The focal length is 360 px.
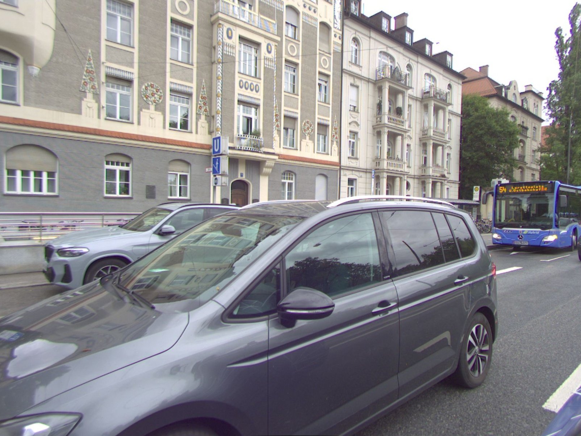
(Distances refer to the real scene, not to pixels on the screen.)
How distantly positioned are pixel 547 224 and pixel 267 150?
1548 centimetres

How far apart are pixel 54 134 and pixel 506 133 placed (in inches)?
1630

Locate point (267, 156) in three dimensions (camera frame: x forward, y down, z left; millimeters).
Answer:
(23200, -3780, 1498)

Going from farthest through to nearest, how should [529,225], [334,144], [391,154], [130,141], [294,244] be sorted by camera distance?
[391,154] → [334,144] → [130,141] → [529,225] → [294,244]

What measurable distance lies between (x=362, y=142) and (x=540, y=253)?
724 inches

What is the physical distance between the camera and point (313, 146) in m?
26.8

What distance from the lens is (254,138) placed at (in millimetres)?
22129

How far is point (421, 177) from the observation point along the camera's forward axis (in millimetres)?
36227

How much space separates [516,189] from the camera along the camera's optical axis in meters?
15.3

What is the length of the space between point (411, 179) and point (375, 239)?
108ft

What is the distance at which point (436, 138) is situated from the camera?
35729mm

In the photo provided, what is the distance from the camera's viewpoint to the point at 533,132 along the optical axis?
57.4 metres

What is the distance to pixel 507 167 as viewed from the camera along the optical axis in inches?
1649

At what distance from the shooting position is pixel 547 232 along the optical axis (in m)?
14.2

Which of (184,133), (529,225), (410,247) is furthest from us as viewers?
(184,133)

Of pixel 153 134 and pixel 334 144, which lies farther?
pixel 334 144

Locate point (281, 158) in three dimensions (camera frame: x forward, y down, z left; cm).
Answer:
(2480, -393, 60)

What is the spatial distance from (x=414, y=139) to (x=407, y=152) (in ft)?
12.3

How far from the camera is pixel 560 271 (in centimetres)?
955

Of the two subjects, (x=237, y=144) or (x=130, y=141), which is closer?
(x=130, y=141)

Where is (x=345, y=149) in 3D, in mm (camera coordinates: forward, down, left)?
(29140, -5328, -4447)

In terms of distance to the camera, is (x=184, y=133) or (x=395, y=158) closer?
(x=184, y=133)

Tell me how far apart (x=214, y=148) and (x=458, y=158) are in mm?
35070
